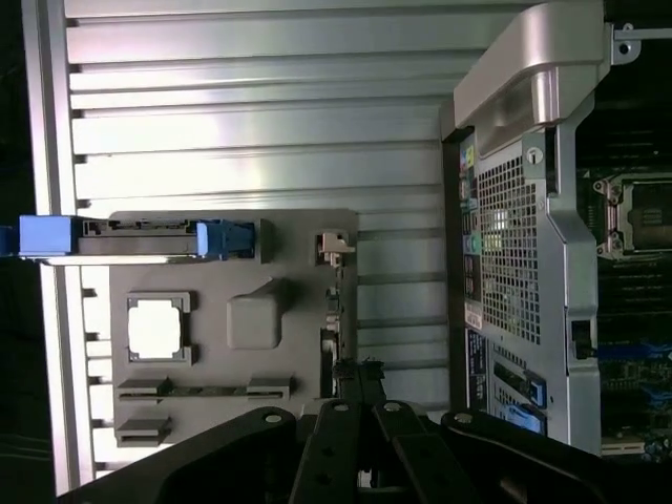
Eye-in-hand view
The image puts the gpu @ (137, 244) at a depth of 21.5 cm.
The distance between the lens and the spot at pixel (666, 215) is 35.2 cm.
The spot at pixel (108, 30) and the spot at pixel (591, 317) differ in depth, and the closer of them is the spot at pixel (591, 317).
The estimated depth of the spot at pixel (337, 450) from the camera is 8.5 cm.
